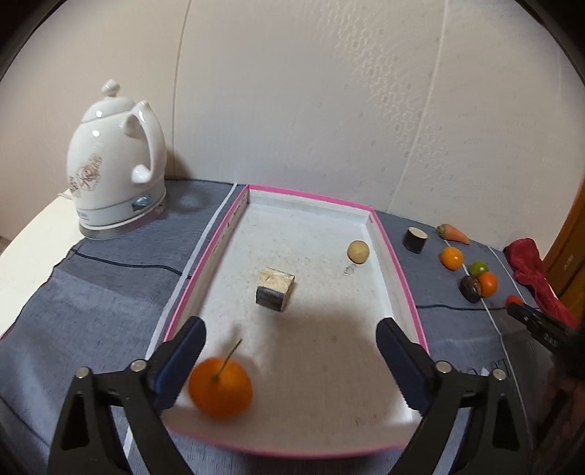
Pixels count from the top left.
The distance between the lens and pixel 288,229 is 28.3 cm.
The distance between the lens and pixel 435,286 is 25.0 cm.
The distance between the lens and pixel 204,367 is 11.2 cm.
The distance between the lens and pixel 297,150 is 32.1 cm.
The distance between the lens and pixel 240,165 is 33.9 cm.
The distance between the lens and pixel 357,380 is 14.8 cm.
